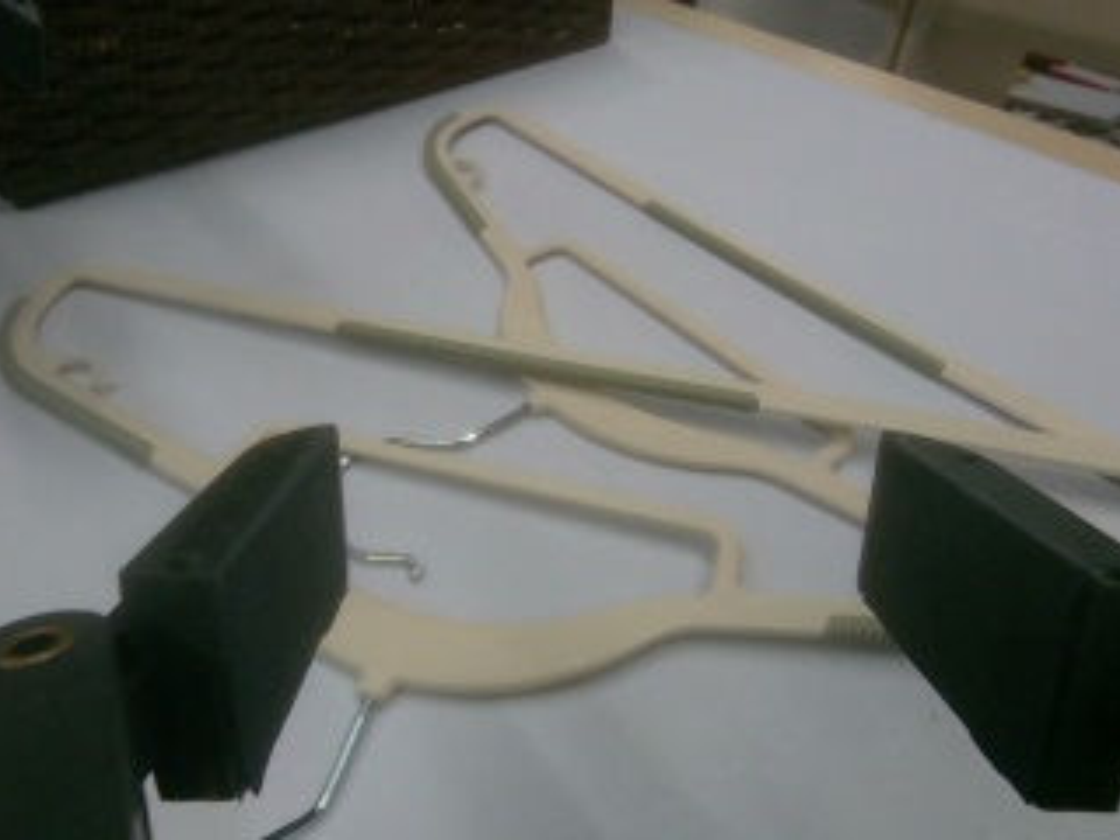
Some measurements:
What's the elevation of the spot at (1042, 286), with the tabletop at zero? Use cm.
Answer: 0.0 cm
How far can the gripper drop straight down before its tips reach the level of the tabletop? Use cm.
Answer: 9.3 cm
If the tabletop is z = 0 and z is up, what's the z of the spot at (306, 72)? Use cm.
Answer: 3.0 cm
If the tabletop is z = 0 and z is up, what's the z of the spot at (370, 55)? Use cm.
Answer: 3.0 cm
